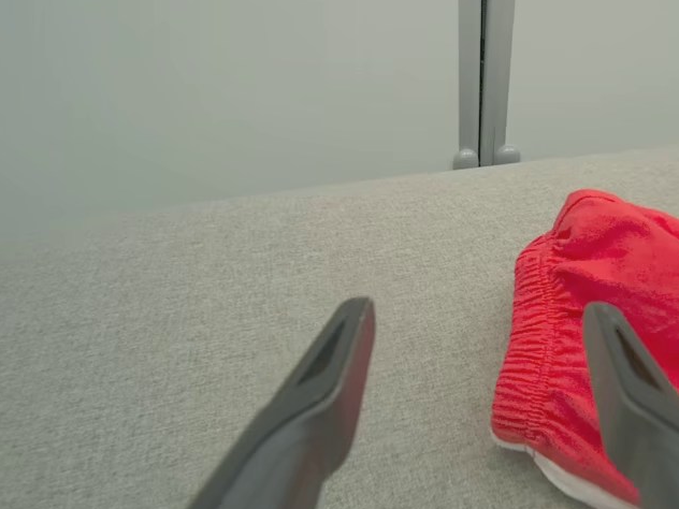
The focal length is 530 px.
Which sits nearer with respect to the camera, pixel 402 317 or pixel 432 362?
pixel 432 362

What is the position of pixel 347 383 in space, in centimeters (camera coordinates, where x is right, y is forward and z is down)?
(0.1, 8.6, 2.1)

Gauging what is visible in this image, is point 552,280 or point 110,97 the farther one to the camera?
point 110,97

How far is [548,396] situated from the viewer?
6.49 inches

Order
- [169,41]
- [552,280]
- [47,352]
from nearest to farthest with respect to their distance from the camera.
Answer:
[552,280] < [47,352] < [169,41]

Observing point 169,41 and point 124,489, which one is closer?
point 124,489

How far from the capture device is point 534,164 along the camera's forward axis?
431 millimetres

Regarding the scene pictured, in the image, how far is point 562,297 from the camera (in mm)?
192

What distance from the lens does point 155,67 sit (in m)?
0.696

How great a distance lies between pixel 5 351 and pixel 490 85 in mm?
656

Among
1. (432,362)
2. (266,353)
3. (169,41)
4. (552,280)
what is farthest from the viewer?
(169,41)

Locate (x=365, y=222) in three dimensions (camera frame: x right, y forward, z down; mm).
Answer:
(18, 353, -21)

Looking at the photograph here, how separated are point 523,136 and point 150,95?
0.509 metres

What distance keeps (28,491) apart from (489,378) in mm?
180

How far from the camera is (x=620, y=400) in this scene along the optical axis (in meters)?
0.072

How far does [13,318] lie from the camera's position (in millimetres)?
307

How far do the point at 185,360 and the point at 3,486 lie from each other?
7.9 cm

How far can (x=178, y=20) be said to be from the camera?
674 millimetres

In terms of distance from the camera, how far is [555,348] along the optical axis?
17.6 cm

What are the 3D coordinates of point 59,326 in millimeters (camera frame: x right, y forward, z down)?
(-138, 294, 37)

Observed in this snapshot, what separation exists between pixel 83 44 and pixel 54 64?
4.2 centimetres

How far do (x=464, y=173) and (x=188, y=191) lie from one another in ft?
1.501

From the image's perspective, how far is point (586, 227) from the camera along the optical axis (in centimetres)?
19.7
